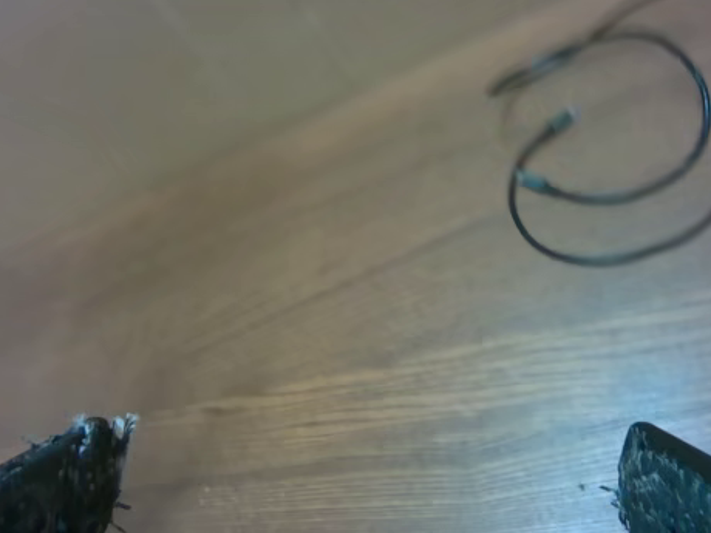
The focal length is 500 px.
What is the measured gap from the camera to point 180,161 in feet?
2.502

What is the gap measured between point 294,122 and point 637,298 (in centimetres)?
49.2

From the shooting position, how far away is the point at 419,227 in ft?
1.599

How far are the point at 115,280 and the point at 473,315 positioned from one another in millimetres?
539

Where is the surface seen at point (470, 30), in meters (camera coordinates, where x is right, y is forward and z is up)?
(0.134, 0.574, 0.275)

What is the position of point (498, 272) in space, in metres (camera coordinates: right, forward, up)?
(0.122, 0.420, -0.005)

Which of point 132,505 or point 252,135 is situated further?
point 252,135

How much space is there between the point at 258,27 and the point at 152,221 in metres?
0.329

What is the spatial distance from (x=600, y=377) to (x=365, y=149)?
1.185 ft

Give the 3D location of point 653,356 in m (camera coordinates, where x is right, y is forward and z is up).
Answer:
(0.202, 0.330, -0.061)

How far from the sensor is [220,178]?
71.4cm

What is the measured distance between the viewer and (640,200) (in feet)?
1.266

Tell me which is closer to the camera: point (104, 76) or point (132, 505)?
point (132, 505)

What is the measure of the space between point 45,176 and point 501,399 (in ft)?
2.510

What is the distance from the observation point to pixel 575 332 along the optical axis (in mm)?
364

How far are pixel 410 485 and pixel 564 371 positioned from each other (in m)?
0.143

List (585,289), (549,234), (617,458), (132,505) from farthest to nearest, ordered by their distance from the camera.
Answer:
(132,505) > (549,234) > (585,289) > (617,458)

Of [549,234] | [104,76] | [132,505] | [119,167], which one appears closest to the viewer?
[549,234]

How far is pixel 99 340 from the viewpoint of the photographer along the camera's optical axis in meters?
0.673

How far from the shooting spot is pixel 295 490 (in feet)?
1.382

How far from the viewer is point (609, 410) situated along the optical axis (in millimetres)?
329

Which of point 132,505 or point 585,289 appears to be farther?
point 132,505

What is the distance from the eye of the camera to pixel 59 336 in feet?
2.394
